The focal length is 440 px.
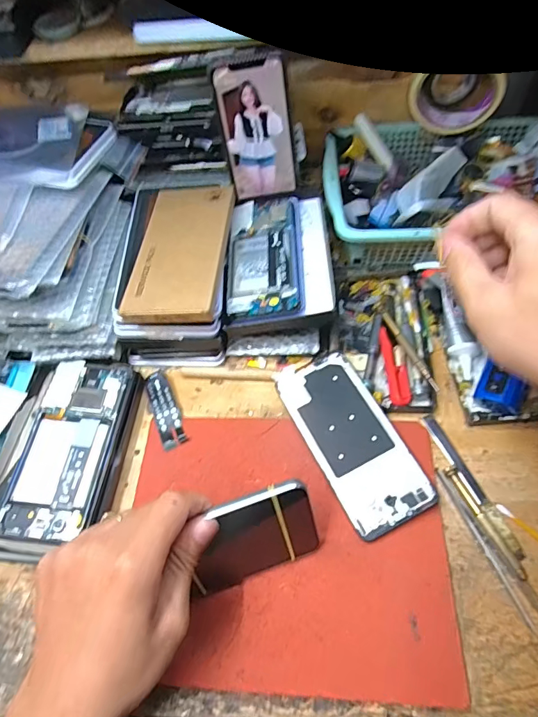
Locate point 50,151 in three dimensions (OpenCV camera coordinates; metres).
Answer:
(-0.208, -0.197, 0.416)

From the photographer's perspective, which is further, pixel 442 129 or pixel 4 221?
pixel 442 129

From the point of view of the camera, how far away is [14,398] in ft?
1.40

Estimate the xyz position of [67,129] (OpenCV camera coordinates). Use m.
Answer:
(-0.199, -0.226, 0.432)

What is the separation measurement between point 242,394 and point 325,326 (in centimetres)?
10.8

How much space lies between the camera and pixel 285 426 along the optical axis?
1.318 feet

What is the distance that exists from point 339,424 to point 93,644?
23.7cm

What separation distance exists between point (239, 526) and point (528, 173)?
474mm

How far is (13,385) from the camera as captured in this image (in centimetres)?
43.1

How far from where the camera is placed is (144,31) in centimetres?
39.0

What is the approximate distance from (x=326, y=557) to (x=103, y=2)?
0.54m

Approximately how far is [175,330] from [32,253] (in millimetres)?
135

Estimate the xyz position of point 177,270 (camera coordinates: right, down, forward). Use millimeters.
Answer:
(-84, -81, 400)

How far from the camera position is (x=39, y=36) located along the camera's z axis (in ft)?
1.32

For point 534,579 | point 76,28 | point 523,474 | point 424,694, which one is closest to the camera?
point 424,694

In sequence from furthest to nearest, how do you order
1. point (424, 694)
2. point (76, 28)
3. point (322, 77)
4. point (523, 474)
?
point (322, 77), point (76, 28), point (523, 474), point (424, 694)

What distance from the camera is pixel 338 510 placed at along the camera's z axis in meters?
0.36

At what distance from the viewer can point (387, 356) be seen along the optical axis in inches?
16.47

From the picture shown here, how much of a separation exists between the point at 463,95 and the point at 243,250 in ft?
0.98

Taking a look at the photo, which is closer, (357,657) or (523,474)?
(357,657)

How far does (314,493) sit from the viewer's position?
0.37 metres

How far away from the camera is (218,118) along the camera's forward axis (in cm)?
43.5

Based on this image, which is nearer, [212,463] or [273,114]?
[212,463]
